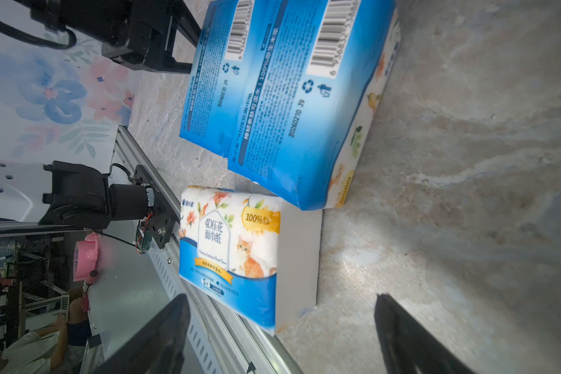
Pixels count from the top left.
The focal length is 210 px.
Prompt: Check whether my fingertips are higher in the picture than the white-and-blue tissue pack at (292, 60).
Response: no

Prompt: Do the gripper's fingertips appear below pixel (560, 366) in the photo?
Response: no

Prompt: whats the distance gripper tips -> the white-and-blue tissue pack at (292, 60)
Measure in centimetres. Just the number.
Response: 14

